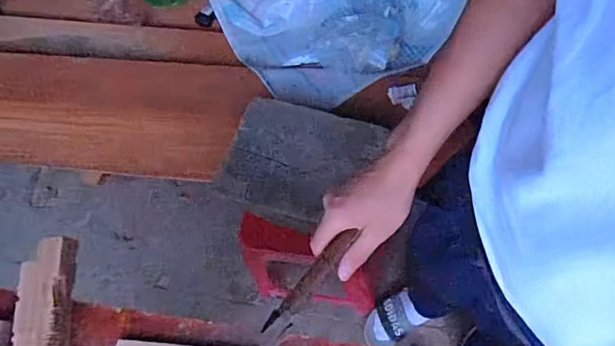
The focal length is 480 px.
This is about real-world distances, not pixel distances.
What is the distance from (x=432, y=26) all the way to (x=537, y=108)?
92.1 centimetres

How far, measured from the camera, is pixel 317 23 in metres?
1.245

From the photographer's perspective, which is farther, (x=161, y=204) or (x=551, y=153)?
(x=161, y=204)

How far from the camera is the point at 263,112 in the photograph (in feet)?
3.412

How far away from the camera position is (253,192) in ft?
3.229

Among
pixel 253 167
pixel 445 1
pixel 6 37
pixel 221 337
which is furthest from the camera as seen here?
pixel 6 37

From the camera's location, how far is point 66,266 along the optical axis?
23.83 inches

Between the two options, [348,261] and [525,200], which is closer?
[525,200]

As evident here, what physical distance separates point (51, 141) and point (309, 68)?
2.793 feet

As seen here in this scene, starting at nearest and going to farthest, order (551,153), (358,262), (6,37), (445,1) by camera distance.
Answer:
(551,153) → (358,262) → (445,1) → (6,37)

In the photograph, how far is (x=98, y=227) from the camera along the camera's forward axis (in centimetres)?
166.6

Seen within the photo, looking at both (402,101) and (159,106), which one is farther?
(159,106)

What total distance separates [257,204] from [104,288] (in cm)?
89.6

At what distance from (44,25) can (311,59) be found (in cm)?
86.0

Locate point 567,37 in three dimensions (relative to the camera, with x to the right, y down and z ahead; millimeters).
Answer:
(141, -73, 249)

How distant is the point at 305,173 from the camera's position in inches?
39.27

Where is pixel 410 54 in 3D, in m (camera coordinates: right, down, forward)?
(0.258, -0.297, 1.182)

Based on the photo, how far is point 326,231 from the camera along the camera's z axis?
510 millimetres

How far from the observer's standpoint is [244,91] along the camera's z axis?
1298 mm

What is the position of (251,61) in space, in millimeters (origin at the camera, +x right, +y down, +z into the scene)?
(-144, -290, 1269)

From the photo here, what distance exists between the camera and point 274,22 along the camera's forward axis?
1301 millimetres

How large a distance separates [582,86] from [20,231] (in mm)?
1848

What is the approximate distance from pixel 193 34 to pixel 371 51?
55.9cm
